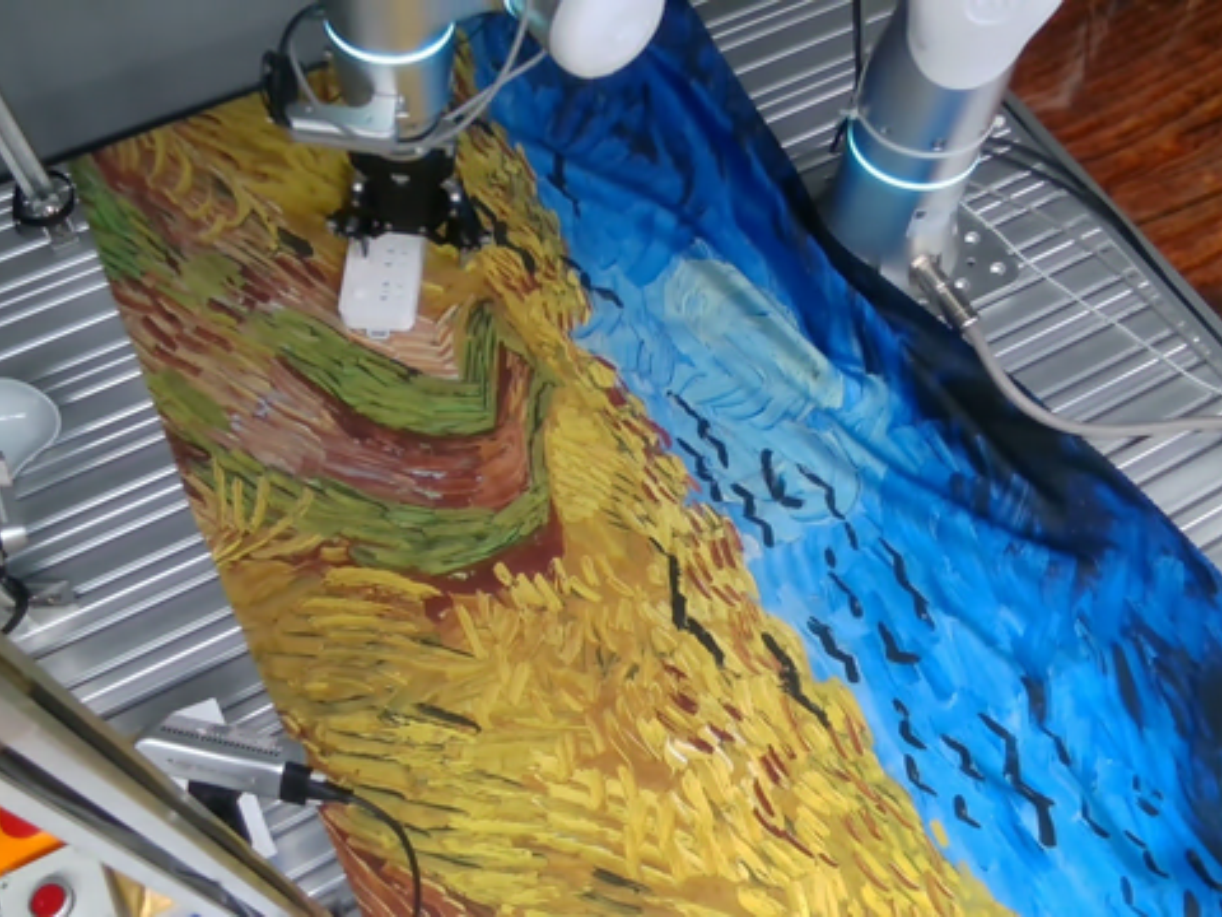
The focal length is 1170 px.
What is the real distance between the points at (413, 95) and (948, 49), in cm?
43.0
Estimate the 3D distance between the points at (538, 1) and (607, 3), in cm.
5.6
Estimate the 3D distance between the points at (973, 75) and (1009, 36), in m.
0.045
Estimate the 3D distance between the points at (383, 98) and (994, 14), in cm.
48.3
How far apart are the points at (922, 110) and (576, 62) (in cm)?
32.0
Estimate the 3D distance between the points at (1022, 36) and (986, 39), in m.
0.030
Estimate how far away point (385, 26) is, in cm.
88.1
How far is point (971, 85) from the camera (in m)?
0.973
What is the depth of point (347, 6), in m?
0.872
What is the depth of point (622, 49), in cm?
88.4
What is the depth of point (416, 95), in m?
0.948
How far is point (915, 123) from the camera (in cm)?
101.8
